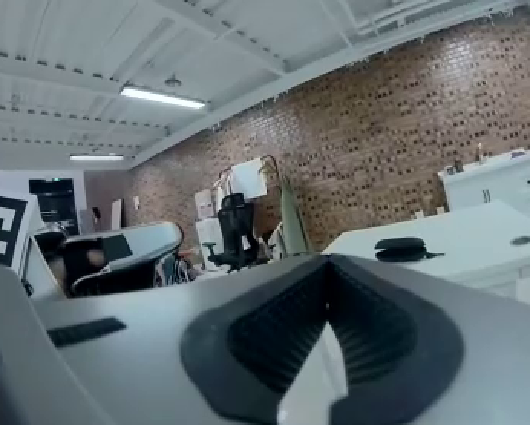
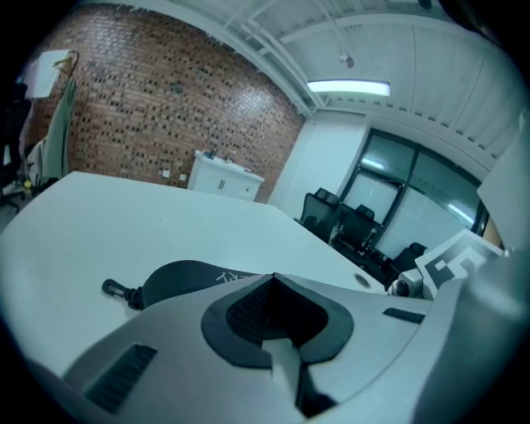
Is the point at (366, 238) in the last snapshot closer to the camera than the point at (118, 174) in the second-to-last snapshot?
yes
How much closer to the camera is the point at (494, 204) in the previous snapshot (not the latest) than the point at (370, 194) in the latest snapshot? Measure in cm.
120 cm
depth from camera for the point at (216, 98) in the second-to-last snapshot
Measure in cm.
approx. 381 cm
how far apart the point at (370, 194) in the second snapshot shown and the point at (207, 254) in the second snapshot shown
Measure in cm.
approx. 257 cm
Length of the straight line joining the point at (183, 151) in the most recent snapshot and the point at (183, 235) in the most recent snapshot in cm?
approx. 184 cm
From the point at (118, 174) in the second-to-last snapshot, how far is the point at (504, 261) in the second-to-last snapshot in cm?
approx. 827 cm
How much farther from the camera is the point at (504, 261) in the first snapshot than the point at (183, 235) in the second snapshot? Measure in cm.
19 cm
